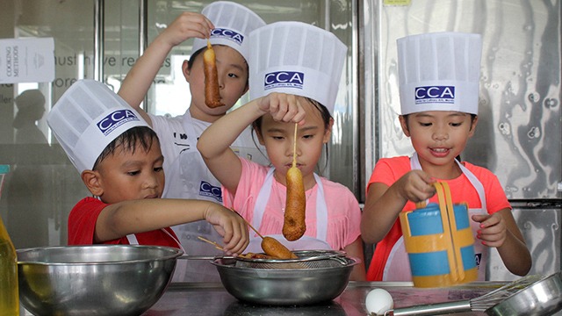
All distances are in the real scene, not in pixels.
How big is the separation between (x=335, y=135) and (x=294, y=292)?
76.0 inches

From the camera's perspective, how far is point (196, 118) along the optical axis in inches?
79.7

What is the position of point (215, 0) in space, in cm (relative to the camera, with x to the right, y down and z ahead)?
(-30, -73, 296)

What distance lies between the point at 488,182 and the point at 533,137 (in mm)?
884

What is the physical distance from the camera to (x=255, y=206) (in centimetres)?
167

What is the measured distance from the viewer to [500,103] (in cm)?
253

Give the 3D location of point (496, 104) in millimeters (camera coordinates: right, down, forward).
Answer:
(859, -215, 2529)

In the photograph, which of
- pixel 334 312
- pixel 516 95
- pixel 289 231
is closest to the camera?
pixel 334 312

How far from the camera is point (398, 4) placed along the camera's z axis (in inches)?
101

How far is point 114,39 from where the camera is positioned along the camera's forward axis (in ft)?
9.76

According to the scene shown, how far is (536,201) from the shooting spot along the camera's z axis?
100 inches

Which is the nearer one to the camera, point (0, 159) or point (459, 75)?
point (459, 75)

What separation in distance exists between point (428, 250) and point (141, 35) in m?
2.18

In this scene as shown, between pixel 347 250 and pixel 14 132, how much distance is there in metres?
1.94

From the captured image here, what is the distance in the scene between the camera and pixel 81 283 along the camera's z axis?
880 mm

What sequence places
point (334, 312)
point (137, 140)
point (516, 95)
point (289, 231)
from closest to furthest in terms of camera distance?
point (334, 312) < point (289, 231) < point (137, 140) < point (516, 95)

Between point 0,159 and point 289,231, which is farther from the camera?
point 0,159

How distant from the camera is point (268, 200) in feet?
5.53

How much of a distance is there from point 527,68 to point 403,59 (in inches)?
41.2

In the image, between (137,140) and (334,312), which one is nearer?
(334,312)

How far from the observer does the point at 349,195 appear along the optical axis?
1752mm

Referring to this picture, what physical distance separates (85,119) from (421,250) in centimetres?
90

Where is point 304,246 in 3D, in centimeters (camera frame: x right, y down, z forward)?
(6, 22, 160)
